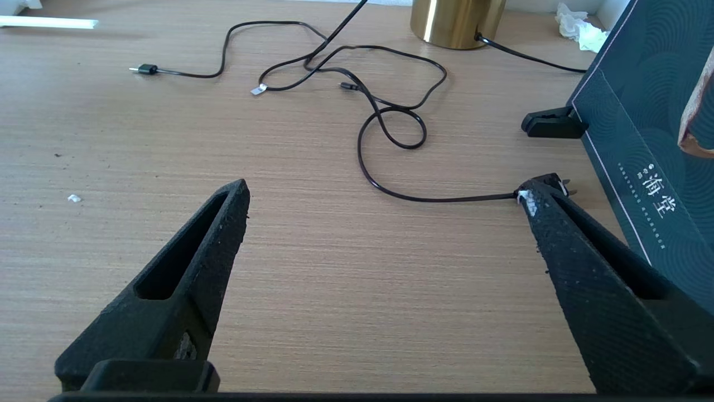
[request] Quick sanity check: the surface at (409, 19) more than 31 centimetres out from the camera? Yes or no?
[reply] yes
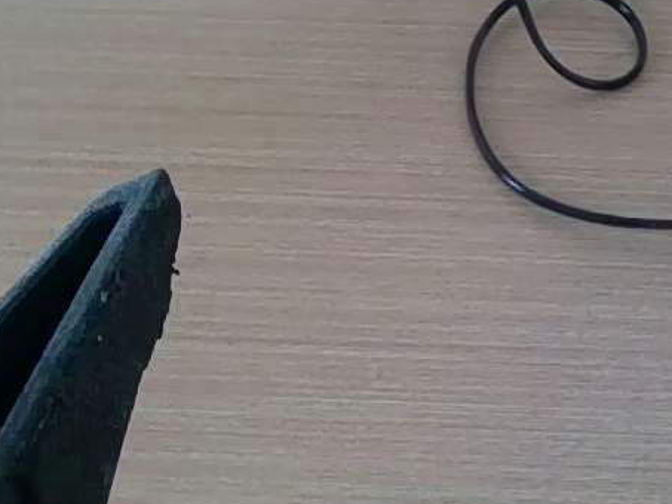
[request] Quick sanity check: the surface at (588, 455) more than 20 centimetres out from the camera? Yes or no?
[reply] yes
